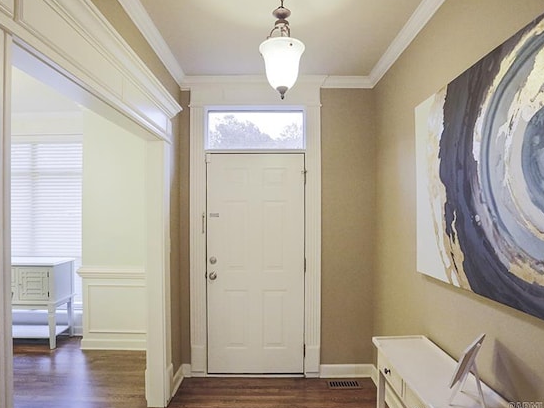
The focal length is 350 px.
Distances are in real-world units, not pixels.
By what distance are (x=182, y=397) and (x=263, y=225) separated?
157 cm

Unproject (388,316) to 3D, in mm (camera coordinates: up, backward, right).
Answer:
(-894, -2788, 923)

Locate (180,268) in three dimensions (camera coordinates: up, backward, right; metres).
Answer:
(-0.59, -3.13, -0.84)

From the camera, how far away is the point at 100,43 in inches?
62.6

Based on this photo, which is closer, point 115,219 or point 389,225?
point 389,225

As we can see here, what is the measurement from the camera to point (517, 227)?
127 centimetres

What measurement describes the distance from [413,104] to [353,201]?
42.8 inches

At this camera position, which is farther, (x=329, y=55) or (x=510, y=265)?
(x=329, y=55)

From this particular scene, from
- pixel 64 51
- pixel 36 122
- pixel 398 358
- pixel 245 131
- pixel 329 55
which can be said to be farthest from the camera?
pixel 36 122

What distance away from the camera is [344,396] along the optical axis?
285cm

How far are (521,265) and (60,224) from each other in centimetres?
452

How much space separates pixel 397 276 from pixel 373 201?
800 millimetres

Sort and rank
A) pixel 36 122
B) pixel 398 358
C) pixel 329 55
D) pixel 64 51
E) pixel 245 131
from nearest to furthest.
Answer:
pixel 64 51 → pixel 398 358 → pixel 329 55 → pixel 245 131 → pixel 36 122

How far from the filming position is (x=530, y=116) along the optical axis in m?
1.22

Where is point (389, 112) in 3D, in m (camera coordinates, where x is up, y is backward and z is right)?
(0.73, -2.80, 0.94)

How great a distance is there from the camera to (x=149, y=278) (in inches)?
104

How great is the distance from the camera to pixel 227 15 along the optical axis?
214 centimetres

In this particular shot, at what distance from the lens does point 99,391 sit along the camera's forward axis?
284 cm

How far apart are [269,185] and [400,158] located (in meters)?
1.15

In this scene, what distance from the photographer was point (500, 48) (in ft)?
4.56

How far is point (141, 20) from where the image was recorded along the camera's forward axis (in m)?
2.08

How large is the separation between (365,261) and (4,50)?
2901 millimetres

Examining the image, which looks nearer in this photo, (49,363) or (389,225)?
(389,225)
